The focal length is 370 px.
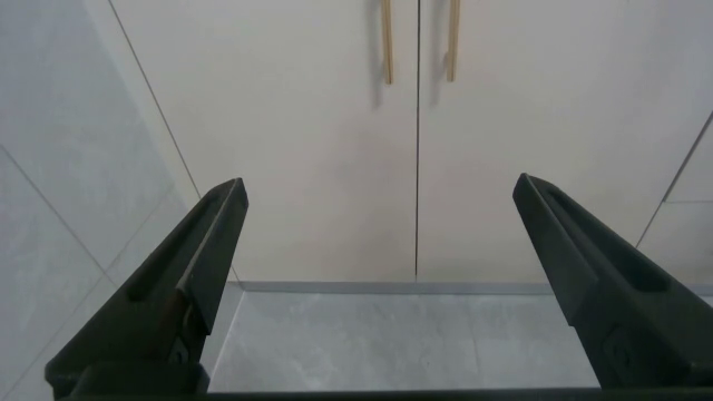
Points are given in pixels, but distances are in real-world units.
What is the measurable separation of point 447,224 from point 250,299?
0.549m

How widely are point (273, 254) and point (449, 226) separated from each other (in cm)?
36.8

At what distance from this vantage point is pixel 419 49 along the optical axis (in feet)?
1.576

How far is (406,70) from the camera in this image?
0.500 m

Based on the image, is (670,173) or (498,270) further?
(498,270)

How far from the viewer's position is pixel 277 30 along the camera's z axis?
47.6 centimetres

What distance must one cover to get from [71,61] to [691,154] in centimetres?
91.2

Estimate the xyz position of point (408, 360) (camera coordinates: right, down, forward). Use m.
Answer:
(0.111, 0.327, 0.756)

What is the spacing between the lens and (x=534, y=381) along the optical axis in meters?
0.696

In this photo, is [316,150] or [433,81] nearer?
[433,81]

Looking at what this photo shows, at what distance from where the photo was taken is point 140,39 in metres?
0.496

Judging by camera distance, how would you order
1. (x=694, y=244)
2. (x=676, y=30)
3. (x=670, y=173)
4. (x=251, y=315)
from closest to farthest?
1. (x=676, y=30)
2. (x=670, y=173)
3. (x=694, y=244)
4. (x=251, y=315)

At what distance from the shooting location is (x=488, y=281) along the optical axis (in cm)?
76.9

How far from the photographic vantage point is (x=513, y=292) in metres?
0.841

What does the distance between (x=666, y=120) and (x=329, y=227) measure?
0.570m

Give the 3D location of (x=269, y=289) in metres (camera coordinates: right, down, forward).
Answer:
(-0.225, 0.214, 0.923)

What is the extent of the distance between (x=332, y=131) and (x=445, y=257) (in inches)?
13.91

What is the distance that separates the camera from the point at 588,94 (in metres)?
0.501

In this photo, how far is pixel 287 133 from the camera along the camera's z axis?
57.4cm

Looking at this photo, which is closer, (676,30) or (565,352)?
(676,30)

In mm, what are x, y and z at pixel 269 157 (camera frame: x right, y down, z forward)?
(-148, -83, 606)

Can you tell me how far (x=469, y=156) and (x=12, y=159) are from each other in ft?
1.953

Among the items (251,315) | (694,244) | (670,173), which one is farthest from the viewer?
(251,315)
